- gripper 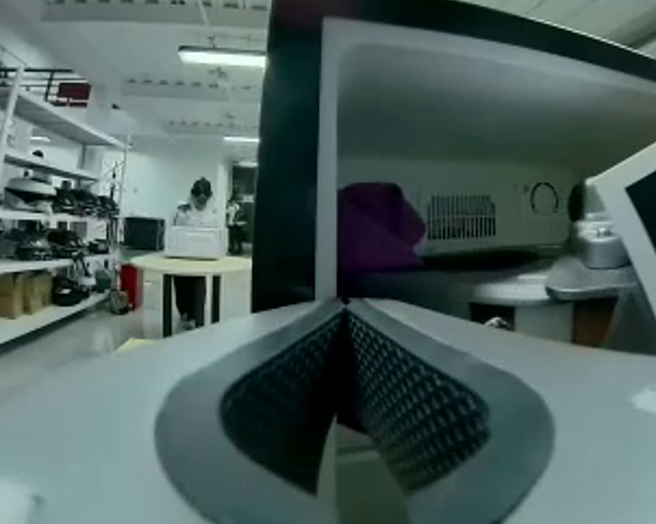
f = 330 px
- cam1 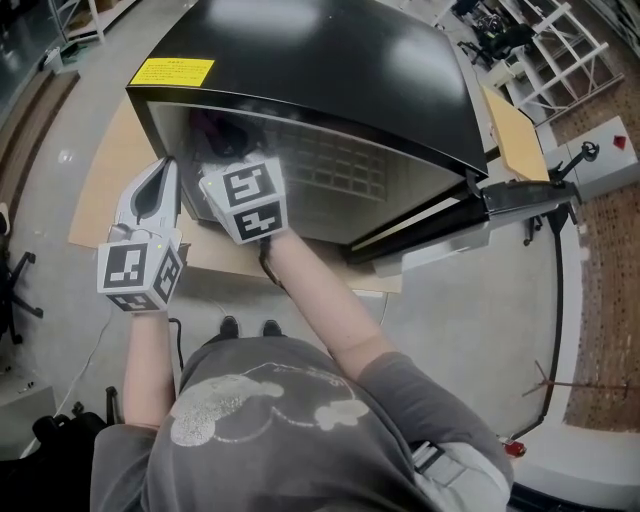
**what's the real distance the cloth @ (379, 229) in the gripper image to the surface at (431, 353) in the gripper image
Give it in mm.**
87 millimetres

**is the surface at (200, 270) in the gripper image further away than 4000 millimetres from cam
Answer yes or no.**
no

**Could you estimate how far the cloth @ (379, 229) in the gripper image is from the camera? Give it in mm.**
160 millimetres

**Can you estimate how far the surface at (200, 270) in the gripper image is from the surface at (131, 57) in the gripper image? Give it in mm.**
2508 millimetres

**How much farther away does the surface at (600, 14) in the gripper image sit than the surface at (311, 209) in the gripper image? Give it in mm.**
1657 millimetres

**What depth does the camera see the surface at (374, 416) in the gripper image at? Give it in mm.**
103 millimetres

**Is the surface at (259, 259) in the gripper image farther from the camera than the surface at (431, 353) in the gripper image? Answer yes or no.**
yes

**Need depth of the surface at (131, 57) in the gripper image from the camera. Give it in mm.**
2734 millimetres

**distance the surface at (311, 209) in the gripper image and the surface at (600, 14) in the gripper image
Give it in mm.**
3558 millimetres

